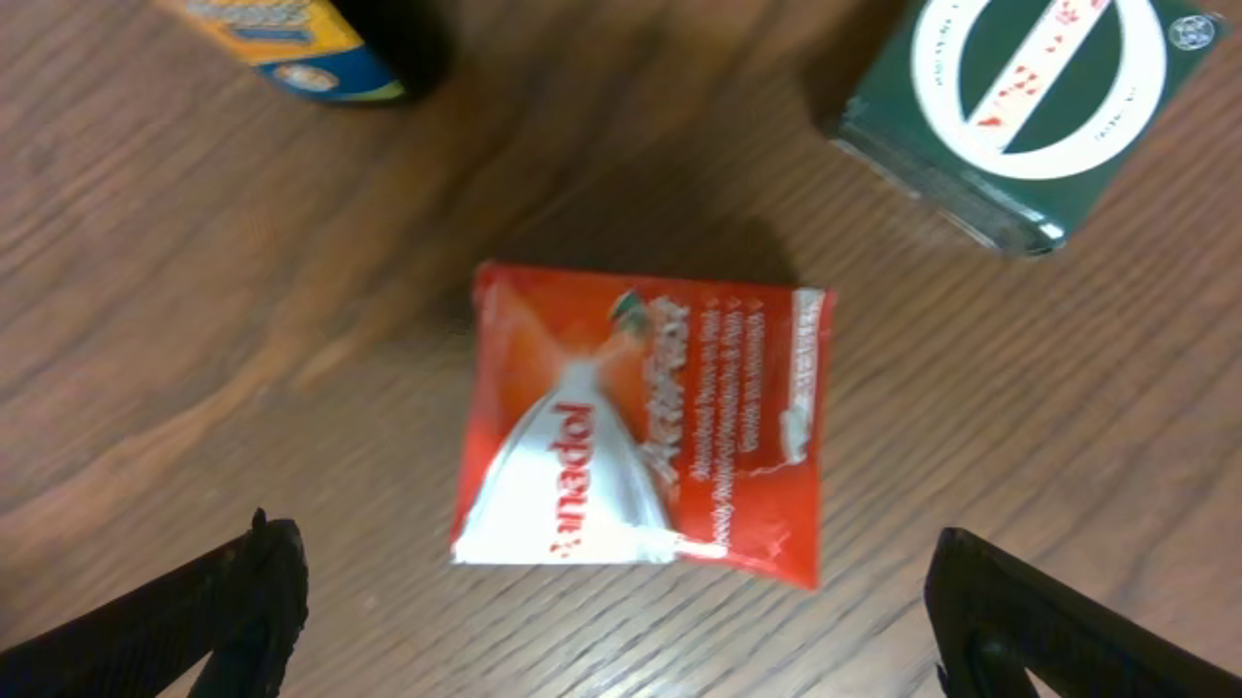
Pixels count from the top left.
### Which side of the frame, right or left, holds the green Zam-Buk box near (1015,90)?
right

### Is the green Zam-Buk box near (1015,90) farther from the left or right edge of the photo?
left

